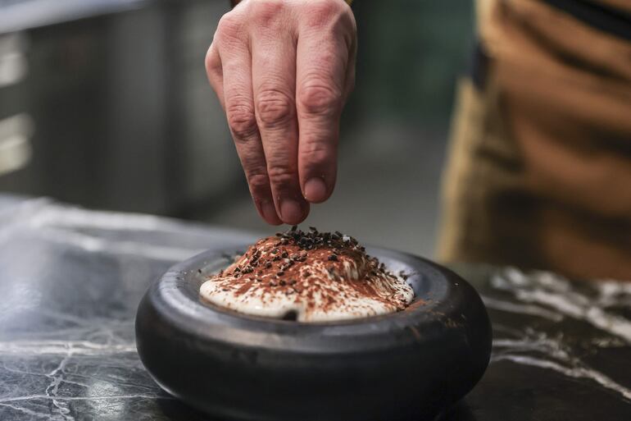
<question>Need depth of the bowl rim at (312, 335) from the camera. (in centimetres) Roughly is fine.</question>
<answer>Around 52 centimetres.</answer>
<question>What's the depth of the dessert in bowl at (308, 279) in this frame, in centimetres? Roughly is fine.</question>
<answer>About 58 centimetres from the camera.</answer>
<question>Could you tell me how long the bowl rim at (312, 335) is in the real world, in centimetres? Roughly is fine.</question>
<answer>Somewhere around 16 centimetres.</answer>
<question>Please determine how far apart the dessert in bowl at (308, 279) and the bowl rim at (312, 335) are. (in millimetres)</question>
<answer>approx 58 millimetres</answer>
